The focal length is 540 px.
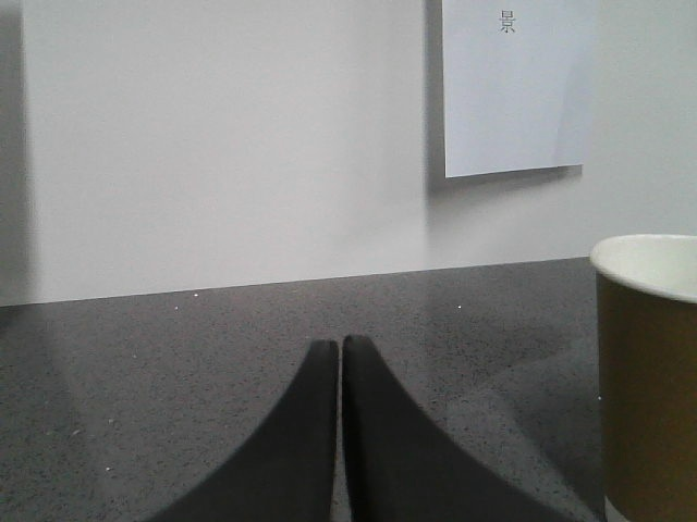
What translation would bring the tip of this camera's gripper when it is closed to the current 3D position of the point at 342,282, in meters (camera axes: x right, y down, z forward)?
(0.005, 0.021, 0.491)

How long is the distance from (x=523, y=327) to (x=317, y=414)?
42.9cm

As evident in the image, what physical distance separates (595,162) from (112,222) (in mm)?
546

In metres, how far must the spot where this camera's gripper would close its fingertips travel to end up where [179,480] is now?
0.226

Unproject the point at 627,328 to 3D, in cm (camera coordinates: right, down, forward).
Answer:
(11.7, 3.7, 22.2)

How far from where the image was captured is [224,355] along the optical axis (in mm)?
447

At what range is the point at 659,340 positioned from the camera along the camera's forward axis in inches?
8.27

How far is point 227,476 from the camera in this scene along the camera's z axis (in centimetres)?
6.8

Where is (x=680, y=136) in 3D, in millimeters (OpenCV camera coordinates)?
(400, -119, 640)

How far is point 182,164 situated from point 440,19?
1.019 ft

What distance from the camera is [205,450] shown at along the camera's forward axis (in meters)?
0.324

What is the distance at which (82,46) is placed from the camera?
536 millimetres

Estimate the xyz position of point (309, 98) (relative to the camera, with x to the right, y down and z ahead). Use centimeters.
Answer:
(-3.0, -14.8, 57.4)

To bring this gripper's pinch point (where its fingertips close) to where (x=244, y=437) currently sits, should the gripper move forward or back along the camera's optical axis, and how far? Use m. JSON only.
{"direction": "forward", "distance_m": 0.214}

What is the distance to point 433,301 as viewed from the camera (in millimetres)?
543

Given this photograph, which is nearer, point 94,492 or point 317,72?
point 94,492

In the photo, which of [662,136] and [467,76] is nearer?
[467,76]

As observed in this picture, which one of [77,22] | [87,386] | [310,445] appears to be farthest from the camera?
[77,22]

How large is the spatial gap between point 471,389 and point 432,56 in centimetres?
35.9

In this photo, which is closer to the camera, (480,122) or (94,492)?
(94,492)

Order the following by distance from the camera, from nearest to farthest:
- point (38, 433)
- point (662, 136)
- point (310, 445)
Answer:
1. point (310, 445)
2. point (38, 433)
3. point (662, 136)

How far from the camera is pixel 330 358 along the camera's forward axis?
0.339ft

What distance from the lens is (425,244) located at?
631mm

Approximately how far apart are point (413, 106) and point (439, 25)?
0.085 meters

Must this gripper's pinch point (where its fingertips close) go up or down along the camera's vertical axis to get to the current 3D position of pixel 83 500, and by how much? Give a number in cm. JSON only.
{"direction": "down", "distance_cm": 11.0}

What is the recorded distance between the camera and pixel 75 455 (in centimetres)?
32.7

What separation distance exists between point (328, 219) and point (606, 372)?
395 millimetres
